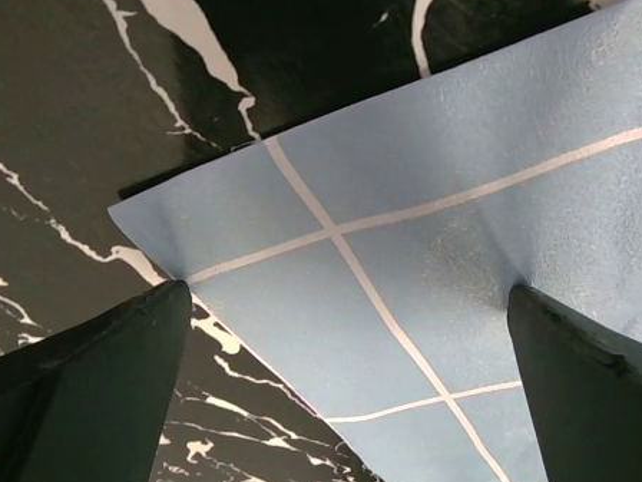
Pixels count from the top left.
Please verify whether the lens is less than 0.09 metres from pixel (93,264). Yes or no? no
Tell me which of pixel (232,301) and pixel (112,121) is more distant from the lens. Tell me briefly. pixel (232,301)
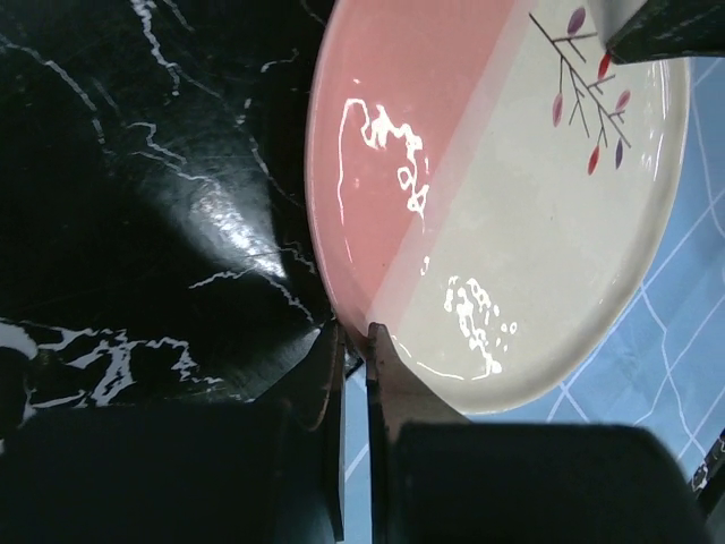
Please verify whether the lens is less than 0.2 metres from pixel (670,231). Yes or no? no
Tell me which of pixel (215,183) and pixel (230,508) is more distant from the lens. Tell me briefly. pixel (215,183)
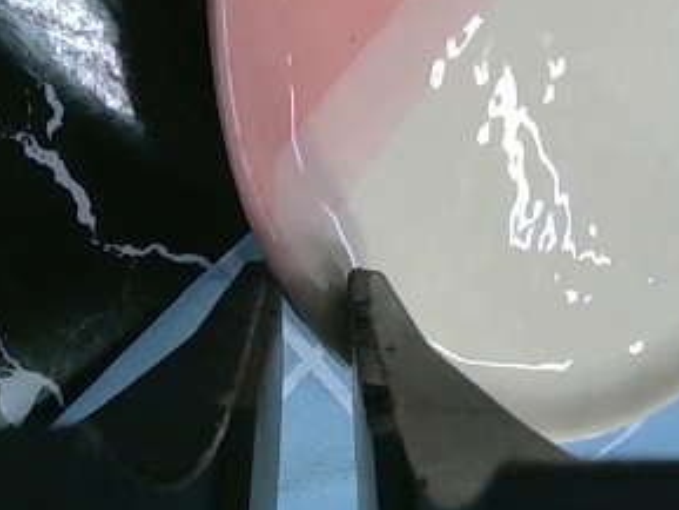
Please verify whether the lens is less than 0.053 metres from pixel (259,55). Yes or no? no
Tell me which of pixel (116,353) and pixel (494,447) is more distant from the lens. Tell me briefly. pixel (116,353)
